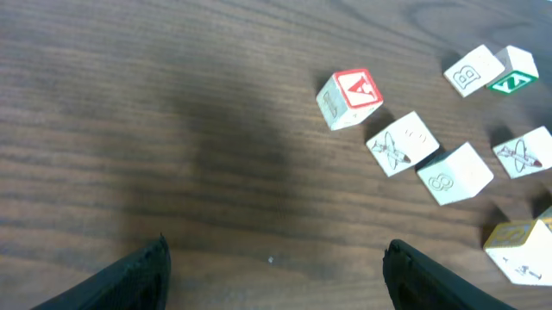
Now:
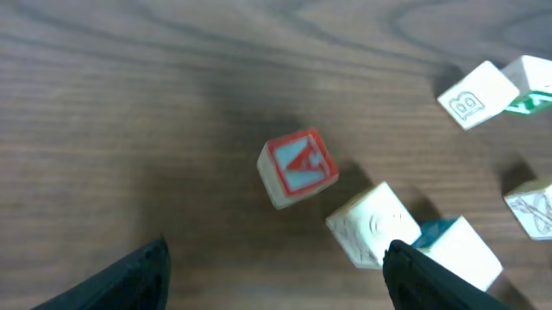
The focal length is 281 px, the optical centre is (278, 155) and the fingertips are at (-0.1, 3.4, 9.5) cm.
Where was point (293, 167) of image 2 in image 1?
[352, 90]
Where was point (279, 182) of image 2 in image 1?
[343, 98]
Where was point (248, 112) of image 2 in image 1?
[309, 62]
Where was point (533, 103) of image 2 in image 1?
[514, 82]
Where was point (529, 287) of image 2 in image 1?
[508, 210]
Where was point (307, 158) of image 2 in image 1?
[361, 87]
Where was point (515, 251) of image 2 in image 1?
[499, 186]
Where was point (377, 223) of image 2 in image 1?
[411, 134]
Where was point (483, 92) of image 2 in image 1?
[479, 66]
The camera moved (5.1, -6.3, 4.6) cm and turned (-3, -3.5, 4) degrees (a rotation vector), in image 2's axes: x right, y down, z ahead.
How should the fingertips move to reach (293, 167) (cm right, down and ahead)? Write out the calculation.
Same point in image 1: (352, 90)
Lens distortion: small
Corrected for the turn = (352, 90) rotated by (3, 3.5, -4) degrees = (366, 67)
Disparity in y = 67 − 167 = -100 px
Pixels from centre = 67 − 155 = -88 px
Depth = (focal length × move down − pixels from centre × move ahead) / disparity = (281 × (-6.3) − (-88) × 4.6) / (-100) = (-1770.3 − (-404.8)) / (-100) = -1365.5 / (-100) = 13.7 cm
Right of the camera = (x − centre x) × depth / focal length = (293 − 278) × 13.7 / 281 = 0.7 cm
Down from the camera = (y − centre y) × depth / focal length = (167 − 155) × 13.7 / 281 = 0.6 cm
Offset = (right, down, depth) − fingertips = (0.7, 0.6, 13.7) − (-0.1, 3.4, 9.5) = (0.8, -2.8, 4.2) cm
Between the fingers? no
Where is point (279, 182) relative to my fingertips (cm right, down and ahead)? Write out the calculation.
Same point in image 1: (343, 98)
Lens distortion: small
Corrected for the turn = (343, 98) rotated by (3, 3.5, -4) degrees = (357, 76)
Disparity in y = 76 − 182 = -106 px
Pixels from centre = 76 − 155 = -79 px
Depth = (focal length × move down − pixels from centre × move ahead) / disparity = (281 × (-6.3) − (-79) × 4.6) / (-106) = (-1770.3 − (-363.4)) / (-106) = -1406.9 / (-106) = 13.3 cm
Right of the camera = (x − centre x) × depth / focal length = (279 − 278) × 13.3 / 281 = 0.0 cm
Down from the camera = (y − centre y) × depth / focal length = (182 − 155) × 13.3 / 281 = 1.3 cm
Offset = (right, down, depth) − fingertips = (0.0, 1.3, 13.3) − (-0.1, 3.4, 9.5) = (0.1, -2.1, 3.8) cm
Between the fingers? no
